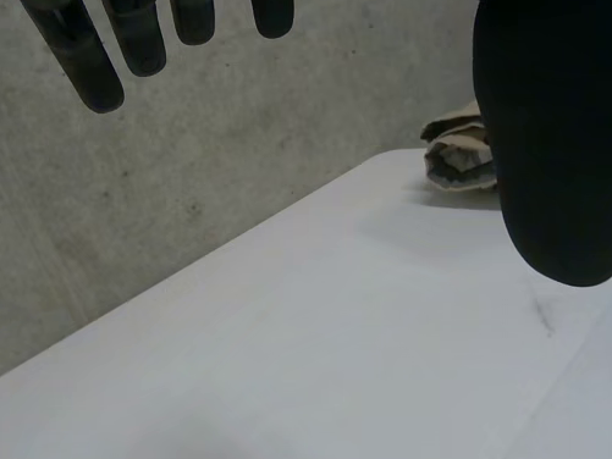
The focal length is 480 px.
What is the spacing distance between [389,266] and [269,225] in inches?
11.92

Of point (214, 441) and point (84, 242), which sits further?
point (84, 242)

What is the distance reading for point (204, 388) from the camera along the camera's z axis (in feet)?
1.414

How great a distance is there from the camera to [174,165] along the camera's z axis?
2.329ft

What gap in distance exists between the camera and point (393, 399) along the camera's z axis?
0.354 meters

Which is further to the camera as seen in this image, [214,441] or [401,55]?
[401,55]

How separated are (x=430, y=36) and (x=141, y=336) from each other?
89.0 centimetres

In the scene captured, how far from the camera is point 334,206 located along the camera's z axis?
2.525ft

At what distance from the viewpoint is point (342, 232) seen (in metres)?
0.661

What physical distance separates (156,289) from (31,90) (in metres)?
0.312

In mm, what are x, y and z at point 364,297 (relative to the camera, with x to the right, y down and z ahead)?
(59, 68, 490)

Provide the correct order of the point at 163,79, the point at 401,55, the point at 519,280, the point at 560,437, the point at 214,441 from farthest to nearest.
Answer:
1. the point at 401,55
2. the point at 163,79
3. the point at 519,280
4. the point at 214,441
5. the point at 560,437

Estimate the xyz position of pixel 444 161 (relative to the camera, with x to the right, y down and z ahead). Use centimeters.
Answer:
(17.4, -8.6, 61.1)

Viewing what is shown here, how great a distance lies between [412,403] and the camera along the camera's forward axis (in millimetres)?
345

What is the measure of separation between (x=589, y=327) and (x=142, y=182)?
1.855 ft

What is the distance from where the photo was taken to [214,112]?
744mm

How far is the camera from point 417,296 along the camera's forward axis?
46.4 cm

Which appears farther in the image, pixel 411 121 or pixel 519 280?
pixel 411 121

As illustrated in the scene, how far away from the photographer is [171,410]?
41.7cm

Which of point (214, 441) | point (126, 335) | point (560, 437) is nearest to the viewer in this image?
point (560, 437)

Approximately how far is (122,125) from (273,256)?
0.280m

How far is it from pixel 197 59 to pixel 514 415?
0.629 m

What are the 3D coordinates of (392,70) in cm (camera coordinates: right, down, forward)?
(18.1, -33.5, 99.8)
